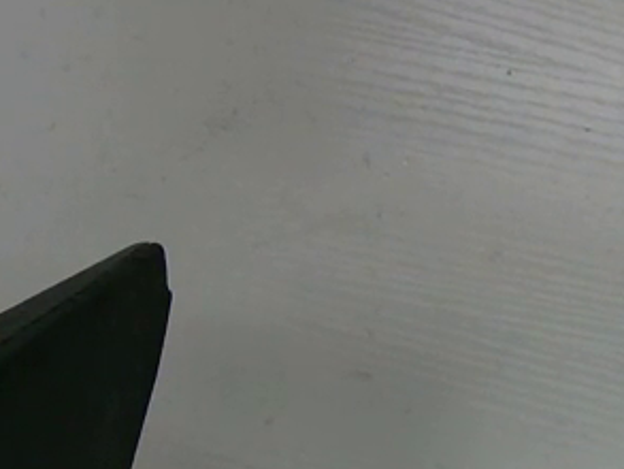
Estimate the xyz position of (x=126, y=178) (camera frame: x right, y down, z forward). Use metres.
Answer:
(-0.065, -0.021, 0.310)

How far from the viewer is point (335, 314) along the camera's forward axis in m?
0.304

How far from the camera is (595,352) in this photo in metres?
0.295

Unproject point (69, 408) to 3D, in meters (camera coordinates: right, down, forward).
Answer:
(-0.031, 0.022, 0.116)

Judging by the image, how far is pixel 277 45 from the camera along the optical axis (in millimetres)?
303

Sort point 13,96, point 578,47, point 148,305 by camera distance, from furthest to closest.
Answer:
1. point 13,96
2. point 578,47
3. point 148,305

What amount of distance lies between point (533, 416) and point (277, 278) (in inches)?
4.05

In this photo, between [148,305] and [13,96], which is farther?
[13,96]

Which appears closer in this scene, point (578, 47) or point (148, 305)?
point (148, 305)

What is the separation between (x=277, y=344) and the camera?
1.006 ft

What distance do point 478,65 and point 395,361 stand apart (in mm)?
110

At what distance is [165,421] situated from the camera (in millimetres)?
312

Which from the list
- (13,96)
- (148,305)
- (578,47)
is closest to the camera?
(148,305)

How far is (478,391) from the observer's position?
0.983ft

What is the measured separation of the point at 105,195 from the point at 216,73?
58 mm

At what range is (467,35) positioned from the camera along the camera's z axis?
0.296m

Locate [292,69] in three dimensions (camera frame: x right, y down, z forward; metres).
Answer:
(-0.007, -0.060, 0.303)

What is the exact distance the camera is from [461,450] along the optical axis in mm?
301

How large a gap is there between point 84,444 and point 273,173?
7.51 inches

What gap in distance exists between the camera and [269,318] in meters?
0.307

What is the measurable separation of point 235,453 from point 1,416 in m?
0.218

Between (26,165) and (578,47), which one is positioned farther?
(26,165)

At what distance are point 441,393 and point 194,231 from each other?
105mm
